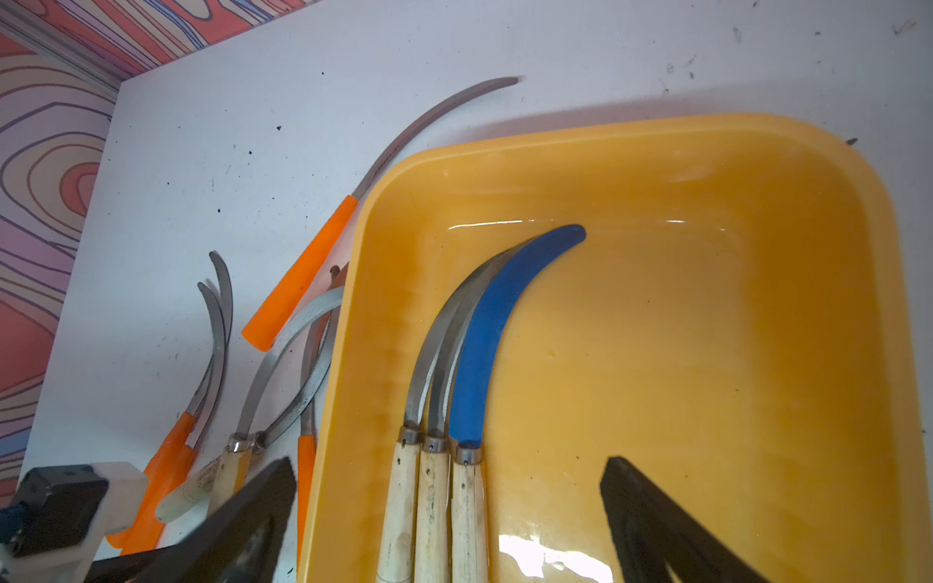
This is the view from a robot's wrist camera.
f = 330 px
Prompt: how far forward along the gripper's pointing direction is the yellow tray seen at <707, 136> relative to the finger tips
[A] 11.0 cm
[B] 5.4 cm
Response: [A]

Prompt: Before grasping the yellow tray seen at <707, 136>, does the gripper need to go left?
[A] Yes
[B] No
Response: [B]

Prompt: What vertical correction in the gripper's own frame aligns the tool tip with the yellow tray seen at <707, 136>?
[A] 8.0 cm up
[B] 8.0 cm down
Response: [A]

